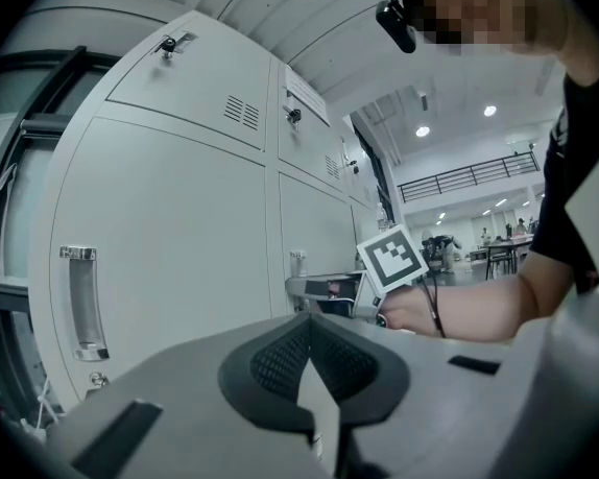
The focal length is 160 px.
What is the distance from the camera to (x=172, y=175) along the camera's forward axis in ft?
0.494

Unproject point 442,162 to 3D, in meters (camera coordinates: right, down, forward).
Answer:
(5.012, -2.708, 3.954)

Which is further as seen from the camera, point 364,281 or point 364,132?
point 364,132

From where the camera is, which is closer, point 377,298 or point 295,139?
point 377,298

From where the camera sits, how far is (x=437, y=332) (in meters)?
0.148

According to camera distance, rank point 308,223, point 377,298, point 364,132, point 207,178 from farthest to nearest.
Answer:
point 364,132, point 308,223, point 207,178, point 377,298

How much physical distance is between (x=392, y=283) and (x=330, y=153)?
1.428 ft

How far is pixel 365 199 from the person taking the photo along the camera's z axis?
616 mm

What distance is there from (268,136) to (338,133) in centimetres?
41.5

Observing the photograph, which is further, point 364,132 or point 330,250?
point 364,132

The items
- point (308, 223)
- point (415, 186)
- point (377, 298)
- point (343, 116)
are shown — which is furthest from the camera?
point (415, 186)

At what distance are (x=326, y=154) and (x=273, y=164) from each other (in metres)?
0.230

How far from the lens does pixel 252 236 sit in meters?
0.221

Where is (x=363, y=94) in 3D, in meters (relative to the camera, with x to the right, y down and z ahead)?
(0.592, -1.375, 1.092)

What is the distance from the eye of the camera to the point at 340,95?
1184mm

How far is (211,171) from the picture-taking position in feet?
0.615

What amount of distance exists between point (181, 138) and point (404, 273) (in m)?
0.321

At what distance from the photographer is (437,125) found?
10.730 feet

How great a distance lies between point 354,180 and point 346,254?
0.318 m

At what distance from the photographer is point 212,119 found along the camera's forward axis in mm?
191

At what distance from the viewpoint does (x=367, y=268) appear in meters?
0.170

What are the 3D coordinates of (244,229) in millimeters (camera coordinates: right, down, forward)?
(-77, -14, 214)

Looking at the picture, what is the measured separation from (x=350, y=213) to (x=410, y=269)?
0.342 metres
